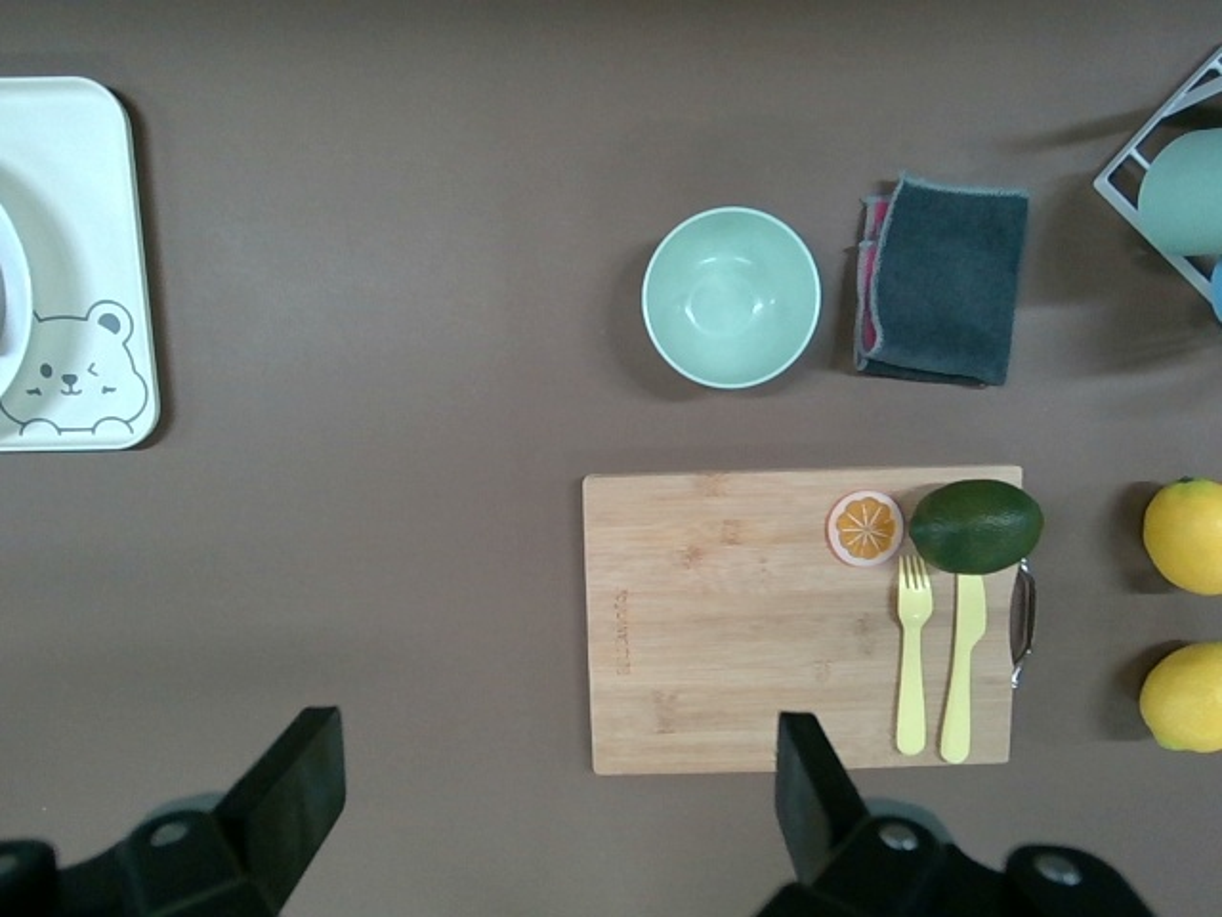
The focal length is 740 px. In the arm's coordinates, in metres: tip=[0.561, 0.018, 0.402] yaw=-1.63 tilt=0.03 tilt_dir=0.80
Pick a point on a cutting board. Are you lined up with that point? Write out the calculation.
Cutting board: at (728, 619)
Spot straight below the gripper: (607, 490)
Offset right in the image ≈ 0.090 m
Offset up in the image ≈ -0.101 m
Image right, in the arm's axes = (cos(yaw), sin(yaw)) = (cos(-1.63), sin(-1.63)) = (-0.059, -0.998)
Image up, in the arm's axes = (-sin(yaw), cos(yaw)) = (0.998, -0.059)
Move = offset right × image right + offset up × image up = 0.090 × (-0.059, -0.998) + (-0.101) × (0.998, -0.059) = (-0.106, -0.084) m
Goal = tip + move = (0.561, 0.018) + (-0.106, -0.084) = (0.455, -0.066) m
Distance to move = √((-0.106)² + (-0.084)²) = 0.135 m
Lined up (within 0.02 m)? 0.135 ≥ 0.02, so no
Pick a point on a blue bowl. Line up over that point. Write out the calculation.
Blue bowl: at (732, 277)
Spot straight below the gripper: (607, 490)
Offset right in the image ≈ 0.091 m
Offset up in the image ≈ 0.155 m
Image right, in the arm's axes = (cos(yaw), sin(yaw)) = (cos(-1.63), sin(-1.63)) = (-0.059, -0.998)
Image up, in the arm's axes = (-sin(yaw), cos(yaw)) = (0.998, -0.059)
Move = offset right × image right + offset up × image up = 0.091 × (-0.059, -0.998) + 0.155 × (0.998, -0.059) = (0.149, -0.100) m
Goal = tip + move = (0.561, 0.018) + (0.149, -0.100) = (0.710, -0.082) m
Distance to move = √(0.149² + (-0.100)²) = 0.179 m
Lined up to begin with (within 0.02 m)? 0.179 ≥ 0.02, so no
